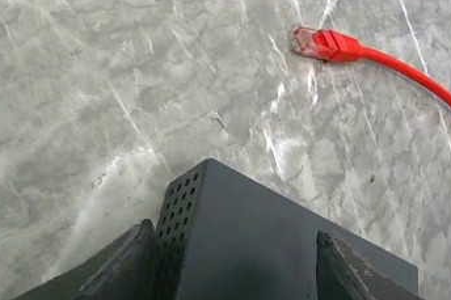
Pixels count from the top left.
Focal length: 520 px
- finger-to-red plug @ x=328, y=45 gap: 137 mm
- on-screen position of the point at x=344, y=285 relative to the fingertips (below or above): below
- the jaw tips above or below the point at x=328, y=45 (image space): below
